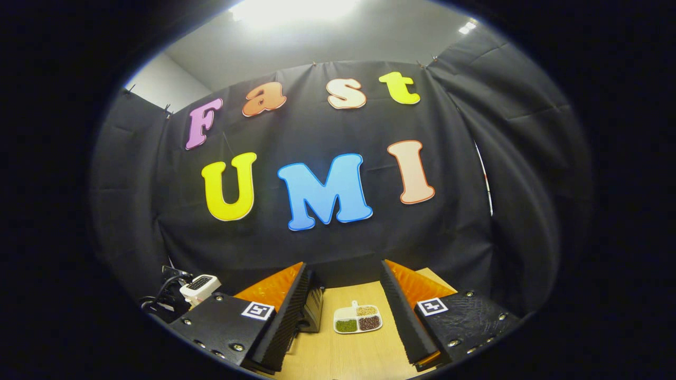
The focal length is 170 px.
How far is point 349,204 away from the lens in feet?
2.176

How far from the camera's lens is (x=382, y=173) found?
2.220 ft

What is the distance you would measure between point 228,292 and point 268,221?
20.85 inches

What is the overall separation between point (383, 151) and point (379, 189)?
0.183 m

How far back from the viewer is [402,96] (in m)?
0.715

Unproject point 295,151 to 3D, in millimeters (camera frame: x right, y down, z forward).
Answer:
(-182, -198, 666)

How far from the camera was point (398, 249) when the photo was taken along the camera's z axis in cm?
66.6

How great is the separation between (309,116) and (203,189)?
25.19 inches

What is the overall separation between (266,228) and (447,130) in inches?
39.62

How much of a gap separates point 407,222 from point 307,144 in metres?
0.562

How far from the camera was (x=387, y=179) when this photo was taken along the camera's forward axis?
26.62 inches

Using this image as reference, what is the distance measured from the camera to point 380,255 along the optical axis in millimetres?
664

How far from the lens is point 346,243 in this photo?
662 millimetres

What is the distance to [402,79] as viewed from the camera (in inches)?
28.56

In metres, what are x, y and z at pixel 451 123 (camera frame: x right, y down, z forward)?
(0.587, -0.420, 0.672)

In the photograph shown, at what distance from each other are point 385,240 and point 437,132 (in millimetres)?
643

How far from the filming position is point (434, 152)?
0.688 metres

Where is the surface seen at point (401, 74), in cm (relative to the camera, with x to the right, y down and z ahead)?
(37.8, -82.1, 72.9)
